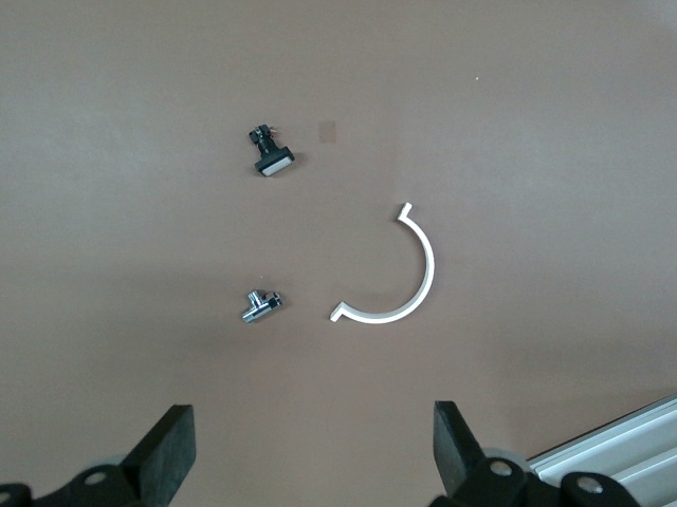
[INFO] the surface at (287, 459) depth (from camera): 62 centimeters
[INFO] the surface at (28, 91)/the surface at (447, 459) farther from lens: The surface at (28, 91)
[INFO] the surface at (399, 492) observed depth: 62 centimeters
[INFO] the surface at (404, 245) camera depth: 58 centimeters
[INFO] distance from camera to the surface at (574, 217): 57 centimeters
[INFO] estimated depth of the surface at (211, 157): 57 centimeters
